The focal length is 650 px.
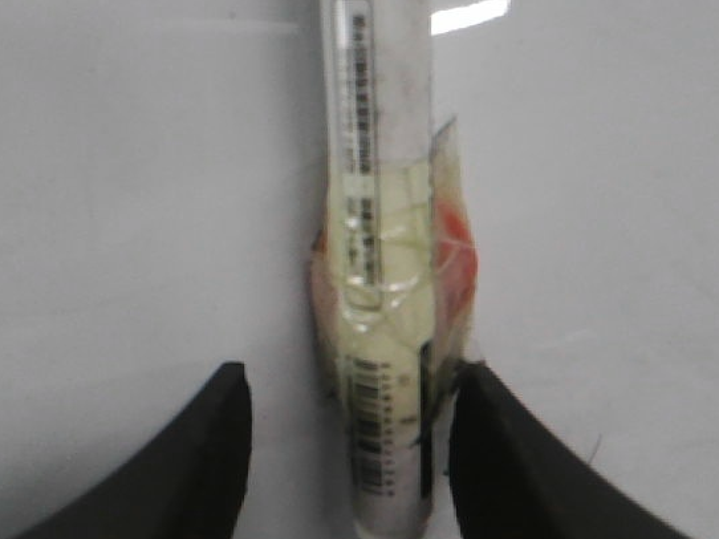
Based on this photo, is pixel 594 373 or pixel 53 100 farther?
pixel 594 373

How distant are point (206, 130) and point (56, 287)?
3.8cm

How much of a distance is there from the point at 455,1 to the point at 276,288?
60 millimetres

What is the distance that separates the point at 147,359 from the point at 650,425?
104 millimetres

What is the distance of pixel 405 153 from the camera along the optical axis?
8.4cm

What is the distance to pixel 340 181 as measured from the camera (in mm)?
87

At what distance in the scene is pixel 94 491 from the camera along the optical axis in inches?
2.96

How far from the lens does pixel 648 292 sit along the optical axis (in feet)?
0.438

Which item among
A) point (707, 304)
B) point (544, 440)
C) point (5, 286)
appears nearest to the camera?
point (544, 440)

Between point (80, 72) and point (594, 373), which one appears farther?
point (594, 373)

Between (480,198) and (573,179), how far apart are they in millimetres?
18

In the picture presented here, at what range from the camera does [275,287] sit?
12.0 centimetres

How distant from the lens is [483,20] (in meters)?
0.112

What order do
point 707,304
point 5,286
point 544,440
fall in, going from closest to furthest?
point 544,440
point 5,286
point 707,304

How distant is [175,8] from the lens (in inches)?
4.07

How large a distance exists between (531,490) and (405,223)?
36mm

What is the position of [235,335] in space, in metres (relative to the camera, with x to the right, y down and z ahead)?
(-0.023, 0.012, 0.122)

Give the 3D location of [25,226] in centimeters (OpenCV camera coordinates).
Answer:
(-5.6, -0.7, 11.0)

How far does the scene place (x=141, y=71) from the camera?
0.346ft

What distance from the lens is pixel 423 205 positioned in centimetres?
8.8

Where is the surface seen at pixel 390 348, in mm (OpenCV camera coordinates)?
(4, 11, 93)

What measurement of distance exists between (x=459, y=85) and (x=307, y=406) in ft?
0.219
